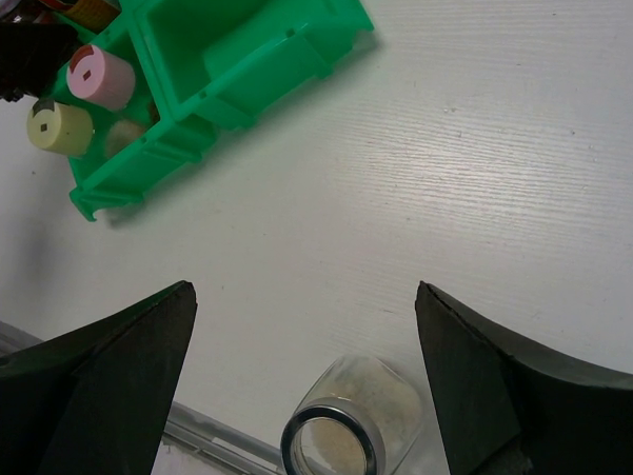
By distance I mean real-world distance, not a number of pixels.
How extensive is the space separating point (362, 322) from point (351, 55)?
0.243 meters

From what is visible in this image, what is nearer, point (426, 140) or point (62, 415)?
point (62, 415)

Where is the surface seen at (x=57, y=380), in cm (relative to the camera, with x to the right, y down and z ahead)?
(-4.5, 2.5, 7.2)

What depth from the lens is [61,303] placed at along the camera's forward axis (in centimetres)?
51.8

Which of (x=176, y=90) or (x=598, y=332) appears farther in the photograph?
(x=176, y=90)

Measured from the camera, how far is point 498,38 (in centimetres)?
33.0

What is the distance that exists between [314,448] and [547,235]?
0.230m

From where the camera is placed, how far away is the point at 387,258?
0.357m

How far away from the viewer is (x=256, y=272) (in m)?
0.408

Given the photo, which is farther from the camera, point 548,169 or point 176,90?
point 176,90

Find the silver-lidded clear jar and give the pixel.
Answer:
[354,434]

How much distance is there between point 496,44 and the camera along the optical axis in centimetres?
33.0

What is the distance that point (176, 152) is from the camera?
0.396m

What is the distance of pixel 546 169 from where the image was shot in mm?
311

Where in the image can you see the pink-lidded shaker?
(101,76)

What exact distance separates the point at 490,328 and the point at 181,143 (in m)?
0.359

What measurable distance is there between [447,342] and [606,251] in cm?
25.2

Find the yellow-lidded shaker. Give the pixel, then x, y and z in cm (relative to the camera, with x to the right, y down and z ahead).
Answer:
(59, 129), at (-22.7, -9.6, 36.5)

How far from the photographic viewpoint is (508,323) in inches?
12.41

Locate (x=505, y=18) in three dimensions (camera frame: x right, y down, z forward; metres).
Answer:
(0.151, -0.176, 0.329)
